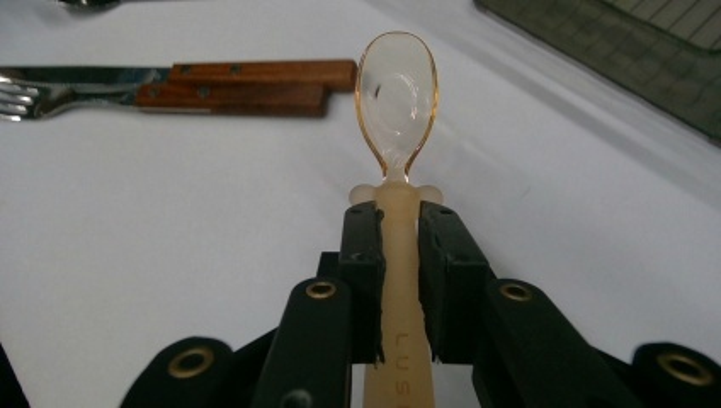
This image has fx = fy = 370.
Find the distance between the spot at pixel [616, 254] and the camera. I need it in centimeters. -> 13.9 centimeters
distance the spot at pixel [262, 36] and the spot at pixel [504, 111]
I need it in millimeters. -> 138 millimeters
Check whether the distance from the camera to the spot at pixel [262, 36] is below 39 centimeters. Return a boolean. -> true
